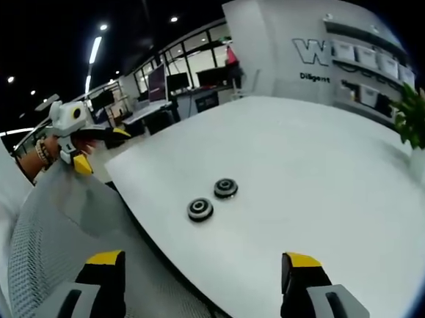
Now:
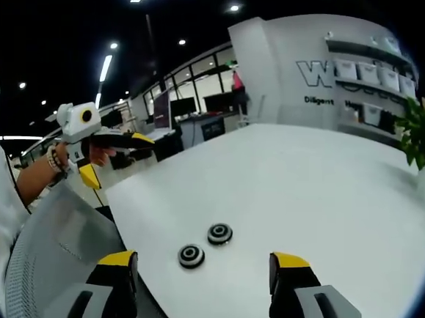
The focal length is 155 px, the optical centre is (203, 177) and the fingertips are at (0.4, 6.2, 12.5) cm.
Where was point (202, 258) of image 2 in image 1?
[211, 211]
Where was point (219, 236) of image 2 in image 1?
[225, 189]
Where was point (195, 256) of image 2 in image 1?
[204, 209]
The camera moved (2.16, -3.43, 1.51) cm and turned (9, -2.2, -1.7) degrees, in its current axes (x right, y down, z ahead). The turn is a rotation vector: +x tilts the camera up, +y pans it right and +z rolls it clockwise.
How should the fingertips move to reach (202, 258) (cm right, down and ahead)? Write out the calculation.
Match in image 1: (211, 211)
Lens distortion: too large to triangulate
Estimated depth: about 22.3 cm
Right of the camera: about -0.2 cm
Down from the camera: about 12.9 cm
Offset = (right, down, depth) - fingertips = (-0.2, 12.9, 22.3) - (0.4, 6.2, 12.5) = (-0.6, 6.7, 9.8) cm
If I closed now, would that point be between the fingertips? no
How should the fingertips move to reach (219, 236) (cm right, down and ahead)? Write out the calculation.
Match in image 1: (225, 189)
Lens distortion: too large to triangulate
Estimated depth: about 24.9 cm
Right of the camera: about 2.6 cm
Down from the camera: about 10.1 cm
Offset = (right, down, depth) - fingertips = (2.6, 10.1, 24.9) - (0.4, 6.2, 12.5) = (2.2, 3.9, 12.4) cm
If I closed now, would that point be between the fingertips? no
